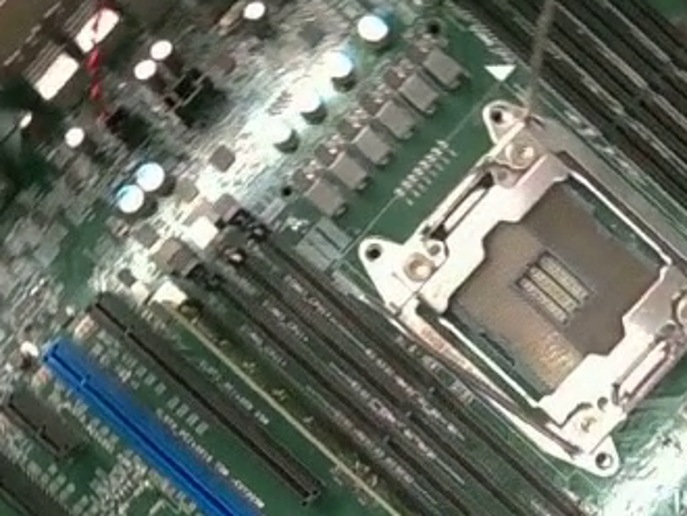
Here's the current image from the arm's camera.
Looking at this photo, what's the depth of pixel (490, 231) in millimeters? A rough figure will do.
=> about 247 mm
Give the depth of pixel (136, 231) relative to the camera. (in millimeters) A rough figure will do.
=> about 258 mm
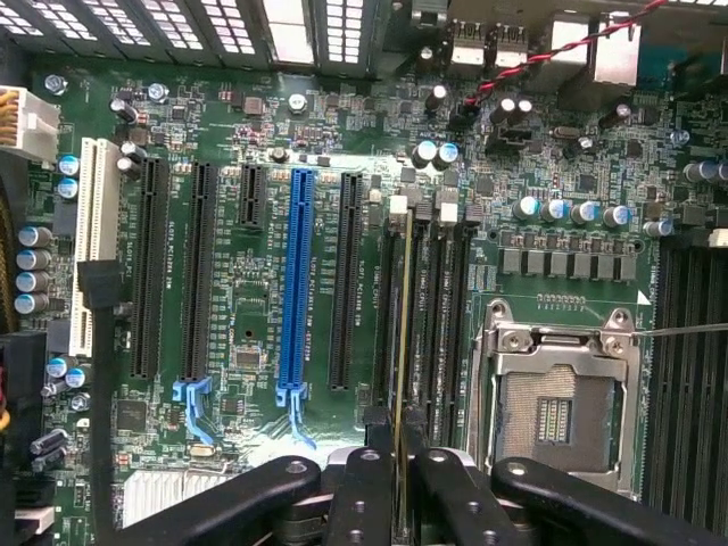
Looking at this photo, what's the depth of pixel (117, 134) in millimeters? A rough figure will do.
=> about 186 mm
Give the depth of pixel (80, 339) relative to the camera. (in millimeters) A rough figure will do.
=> about 174 mm
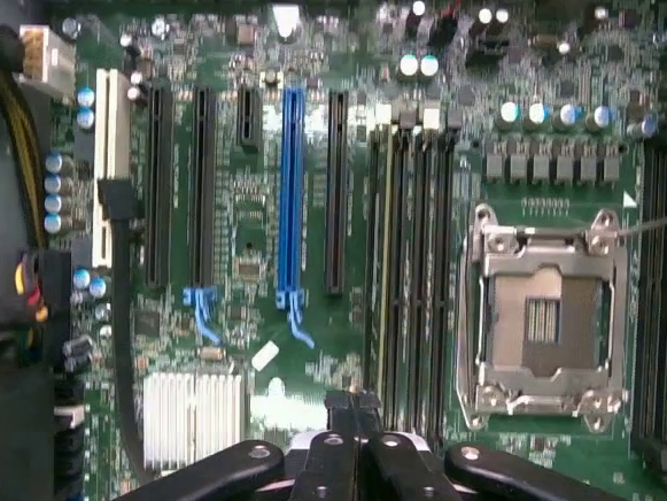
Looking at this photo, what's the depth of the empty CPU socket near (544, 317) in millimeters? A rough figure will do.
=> about 207 mm
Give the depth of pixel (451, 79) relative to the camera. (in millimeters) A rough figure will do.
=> about 208 mm
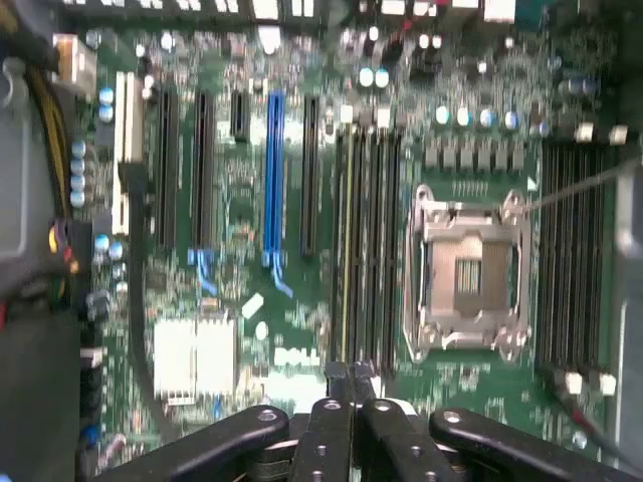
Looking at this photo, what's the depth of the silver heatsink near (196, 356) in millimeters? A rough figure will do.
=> about 221 mm
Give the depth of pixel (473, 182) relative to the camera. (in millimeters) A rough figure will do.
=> about 236 mm
